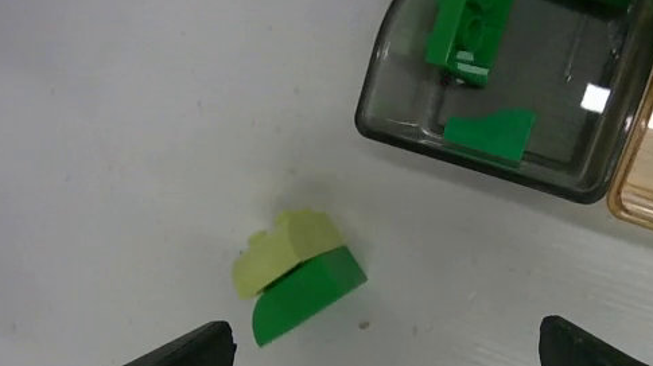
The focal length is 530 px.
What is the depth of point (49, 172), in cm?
28.6
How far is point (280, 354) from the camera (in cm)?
26.6
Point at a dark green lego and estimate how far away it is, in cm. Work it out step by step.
Location: (318, 283)
Opposite edges: (253, 325), (354, 260)
Size in pixels = sqrt((354 - 253)^2 + (325 - 260)^2) = 120 px
True size: about 5.2 cm
Depth = focal length * true size / size in pixels = 530 * 5.2 / 120 = 23.0 cm
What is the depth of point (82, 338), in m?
0.300
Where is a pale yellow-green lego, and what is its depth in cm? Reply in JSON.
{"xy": [303, 236], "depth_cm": 21.7}
